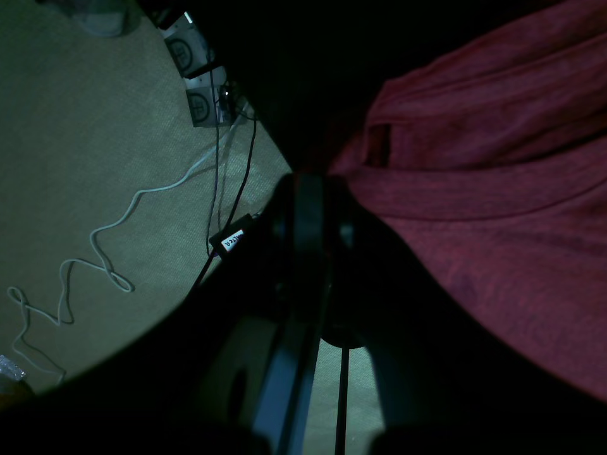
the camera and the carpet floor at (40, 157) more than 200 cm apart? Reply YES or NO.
NO

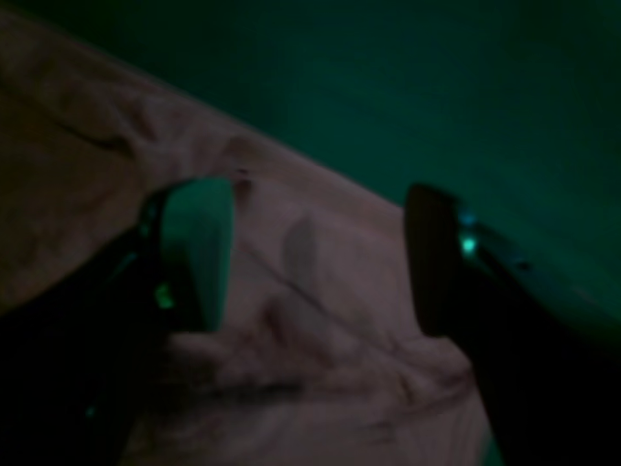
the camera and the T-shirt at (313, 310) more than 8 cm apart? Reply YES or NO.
YES

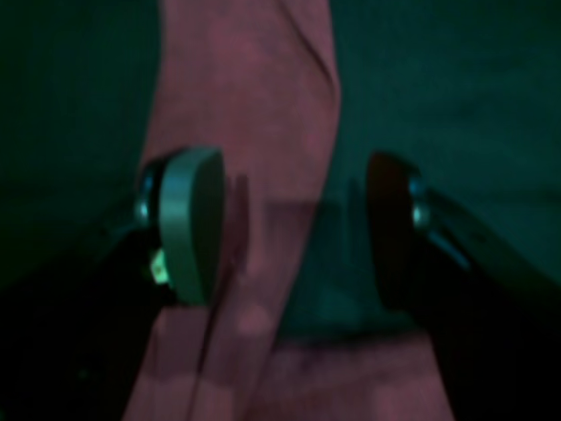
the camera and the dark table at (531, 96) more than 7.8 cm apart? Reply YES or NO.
YES

